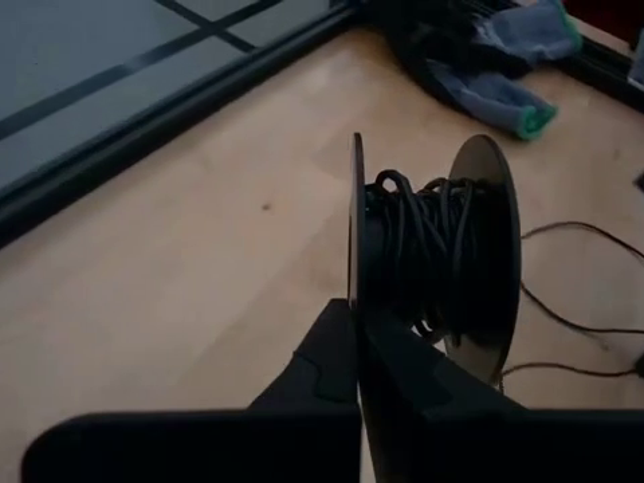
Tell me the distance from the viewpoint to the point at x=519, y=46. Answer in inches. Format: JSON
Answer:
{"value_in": 18.8}
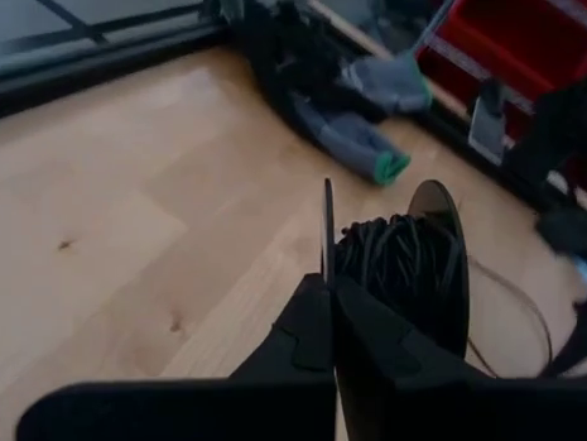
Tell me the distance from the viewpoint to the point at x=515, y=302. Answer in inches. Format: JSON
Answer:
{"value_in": 14.4}
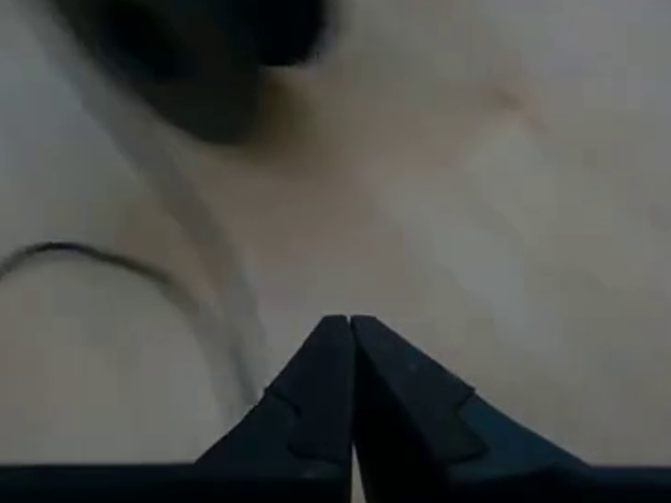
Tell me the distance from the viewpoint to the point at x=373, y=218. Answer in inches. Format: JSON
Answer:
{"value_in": 6.0}
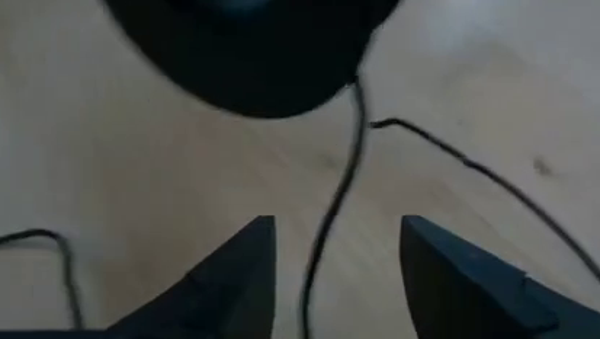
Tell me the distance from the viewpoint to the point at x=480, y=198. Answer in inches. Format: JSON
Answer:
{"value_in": 5.9}
